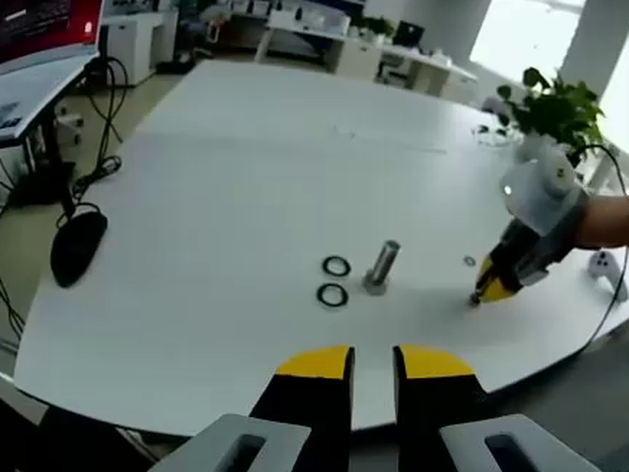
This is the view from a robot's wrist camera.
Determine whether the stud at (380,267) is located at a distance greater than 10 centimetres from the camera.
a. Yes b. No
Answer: a
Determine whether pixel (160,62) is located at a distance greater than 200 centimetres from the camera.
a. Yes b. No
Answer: a
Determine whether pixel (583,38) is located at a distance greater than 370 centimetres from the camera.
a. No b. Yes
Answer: a
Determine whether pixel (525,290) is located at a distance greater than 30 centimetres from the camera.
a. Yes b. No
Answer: a
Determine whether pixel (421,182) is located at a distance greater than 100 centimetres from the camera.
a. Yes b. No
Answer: b
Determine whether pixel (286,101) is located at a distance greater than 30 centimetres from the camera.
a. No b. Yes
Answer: b
